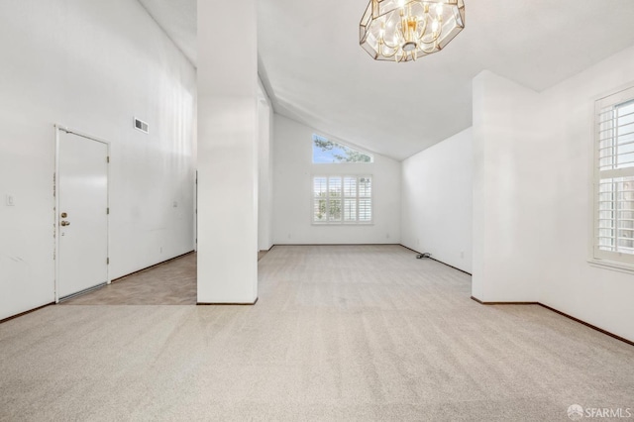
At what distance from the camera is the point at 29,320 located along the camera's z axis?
2820mm

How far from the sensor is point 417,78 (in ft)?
13.1

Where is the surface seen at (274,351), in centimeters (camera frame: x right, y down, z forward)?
(-33, 111, 224)

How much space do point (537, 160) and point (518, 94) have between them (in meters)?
0.81

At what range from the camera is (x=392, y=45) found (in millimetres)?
2066

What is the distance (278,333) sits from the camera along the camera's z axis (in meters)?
2.57

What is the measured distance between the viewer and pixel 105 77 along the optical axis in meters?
4.12

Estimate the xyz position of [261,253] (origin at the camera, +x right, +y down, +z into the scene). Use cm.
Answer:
(-148, 112, 746)

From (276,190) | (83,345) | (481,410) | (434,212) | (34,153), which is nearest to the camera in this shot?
(481,410)

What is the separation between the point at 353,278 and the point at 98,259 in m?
3.80

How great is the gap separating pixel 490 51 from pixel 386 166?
241 inches

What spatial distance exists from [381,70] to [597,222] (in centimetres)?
312

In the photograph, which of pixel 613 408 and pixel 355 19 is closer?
pixel 613 408

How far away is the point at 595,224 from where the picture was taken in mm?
2711

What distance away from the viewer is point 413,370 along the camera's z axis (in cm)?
195

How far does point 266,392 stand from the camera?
1.73 meters

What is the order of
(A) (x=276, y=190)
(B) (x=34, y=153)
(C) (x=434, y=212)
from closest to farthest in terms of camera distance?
(B) (x=34, y=153) < (C) (x=434, y=212) < (A) (x=276, y=190)

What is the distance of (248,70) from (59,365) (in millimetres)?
3219

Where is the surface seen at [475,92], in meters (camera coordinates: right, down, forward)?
(1.97, -1.48, 3.52)

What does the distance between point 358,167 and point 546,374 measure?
764 centimetres

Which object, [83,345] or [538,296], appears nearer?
[83,345]

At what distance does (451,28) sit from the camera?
186cm

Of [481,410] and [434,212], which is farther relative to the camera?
[434,212]
